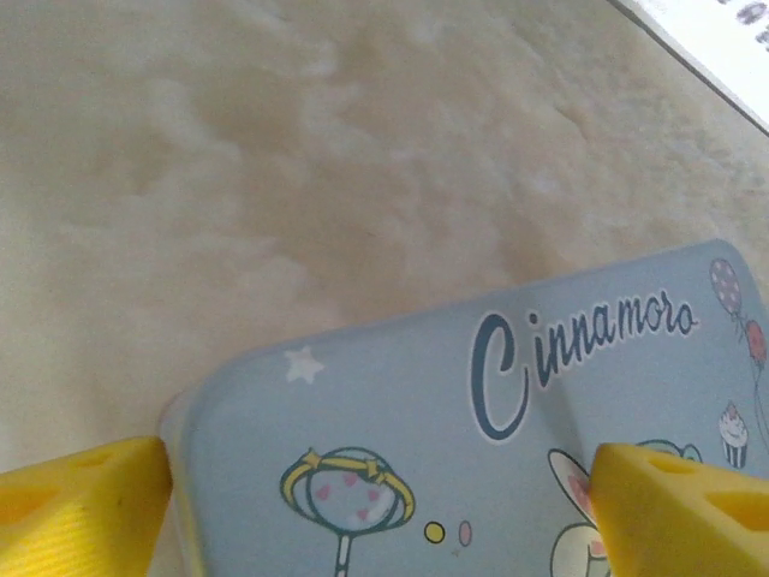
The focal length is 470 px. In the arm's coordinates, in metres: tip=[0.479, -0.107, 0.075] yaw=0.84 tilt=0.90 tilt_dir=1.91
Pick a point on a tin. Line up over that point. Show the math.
Tin: pixel (505, 397)
Going straight down, the gripper lands at: (380, 465)
Gap right in the picture ≈ 0.013 m
Gap up in the picture ≈ 0.012 m
Picture right, in the arm's axes = (cos(yaw), sin(yaw)) = (cos(0.84), sin(0.84)) = (0.667, 0.745)
Picture up, in the arm's axes = (-sin(yaw), cos(yaw)) = (-0.745, 0.667)
Move = gap right × picture right + gap up × picture up = 0.013 × (0.667, 0.745) + 0.012 × (-0.745, 0.667) = (0.000, 0.018) m
Goal = tip + move = (0.479, -0.107) + (0.000, 0.018) = (0.479, -0.089) m
Length of the move = √(0.000² + 0.018²) = 0.018 m
Lined up to begin with (within 0.02 m)? 0.018 < 0.02, so yes
